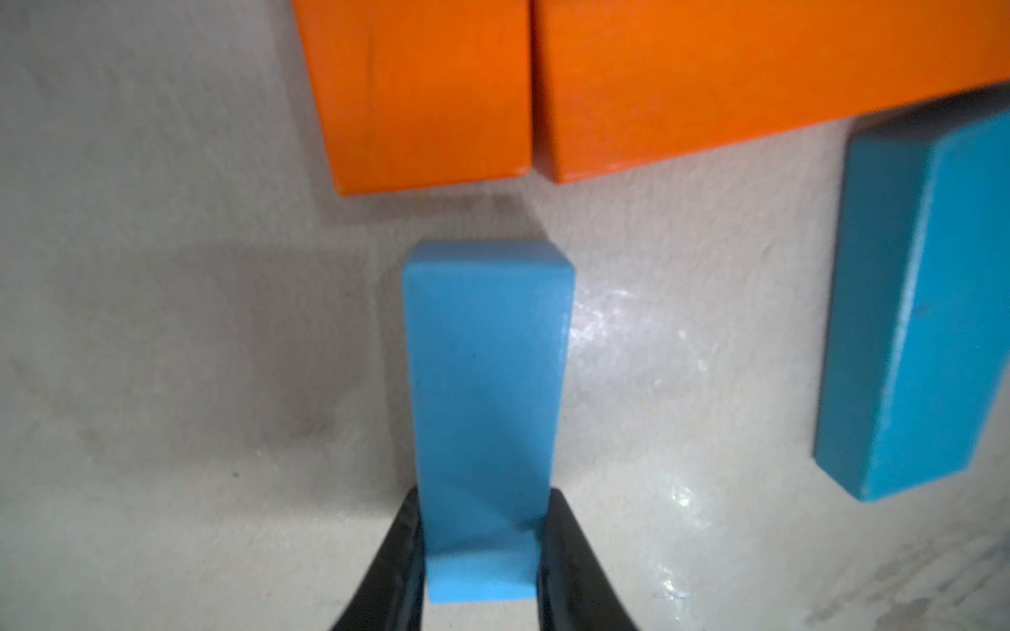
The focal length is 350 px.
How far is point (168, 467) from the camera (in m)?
0.080
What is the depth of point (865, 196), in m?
0.070
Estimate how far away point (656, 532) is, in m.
0.106
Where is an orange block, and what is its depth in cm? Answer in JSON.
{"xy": [418, 69], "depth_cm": 5.0}
